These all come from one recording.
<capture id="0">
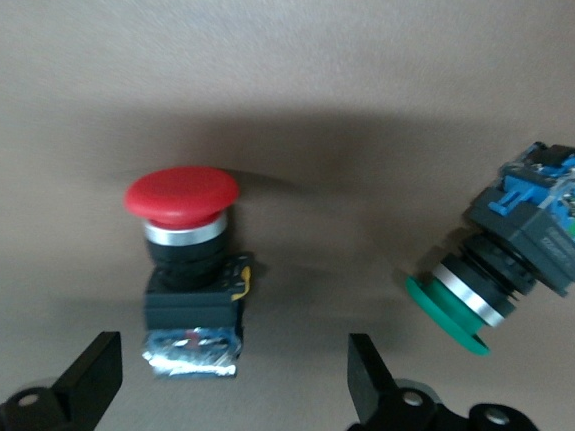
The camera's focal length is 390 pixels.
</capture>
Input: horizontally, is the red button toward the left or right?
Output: left
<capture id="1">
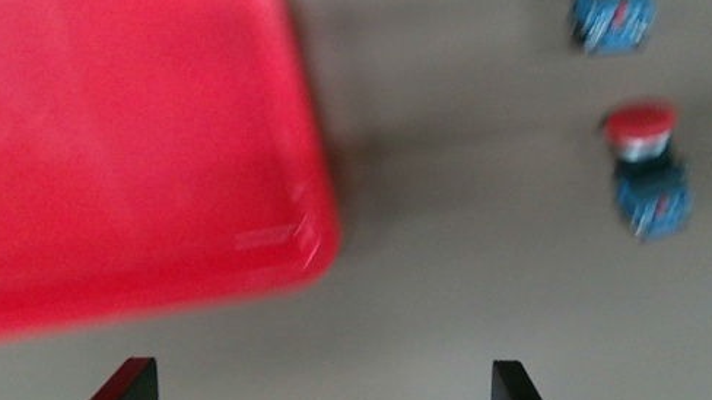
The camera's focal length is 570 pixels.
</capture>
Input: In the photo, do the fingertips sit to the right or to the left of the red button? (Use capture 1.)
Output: left
